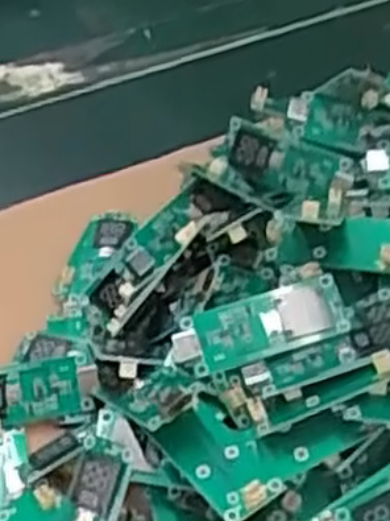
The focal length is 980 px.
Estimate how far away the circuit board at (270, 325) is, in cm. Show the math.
Edge pixels: (169, 357), (342, 301)
Physical span ≈ 5.4 cm
Span in pixels = sqrt((342 - 169)^2 + (357 - 301)^2) = 182 px
Distance from the camera = focal length * physical span / span in pixels = 980 * 5.4 / 182 = 29.1 cm
